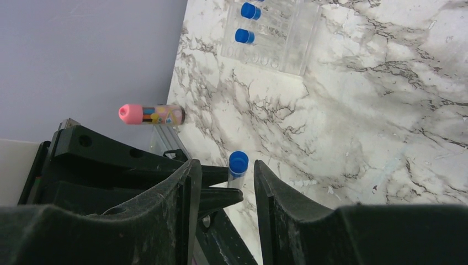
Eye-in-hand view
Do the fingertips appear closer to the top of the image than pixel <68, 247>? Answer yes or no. Yes
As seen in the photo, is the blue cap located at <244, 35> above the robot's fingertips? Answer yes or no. Yes
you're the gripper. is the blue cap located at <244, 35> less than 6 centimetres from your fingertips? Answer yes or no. No
